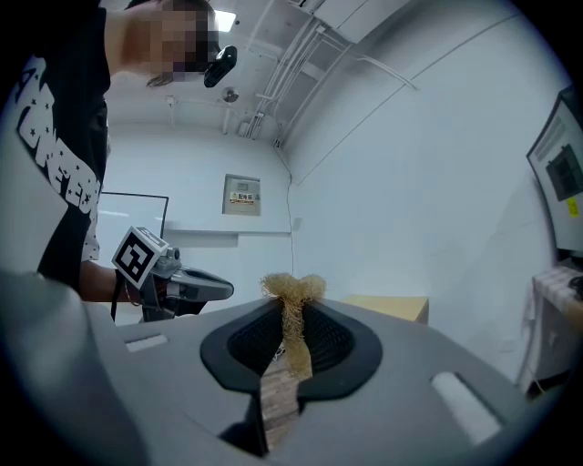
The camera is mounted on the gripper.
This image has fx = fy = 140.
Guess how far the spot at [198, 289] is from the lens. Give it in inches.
~6.6 inches.
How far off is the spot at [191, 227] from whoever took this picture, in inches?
~49.7 inches.
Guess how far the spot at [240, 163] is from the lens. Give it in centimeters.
~175.3 centimeters.
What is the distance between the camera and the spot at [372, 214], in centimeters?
~91.5 centimeters.
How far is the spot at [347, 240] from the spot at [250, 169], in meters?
~1.543 meters.
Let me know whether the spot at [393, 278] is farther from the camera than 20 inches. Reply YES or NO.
YES.
